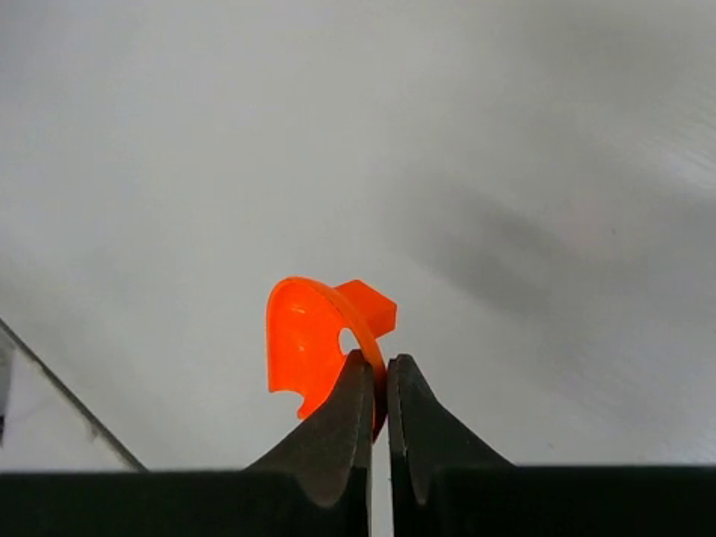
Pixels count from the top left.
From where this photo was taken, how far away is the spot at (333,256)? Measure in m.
0.337

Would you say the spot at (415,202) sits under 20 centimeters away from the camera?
No.

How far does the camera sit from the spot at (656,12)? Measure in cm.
22.4

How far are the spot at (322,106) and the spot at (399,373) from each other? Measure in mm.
230

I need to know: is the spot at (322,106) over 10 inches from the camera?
Yes.

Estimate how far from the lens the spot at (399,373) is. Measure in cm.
12.3

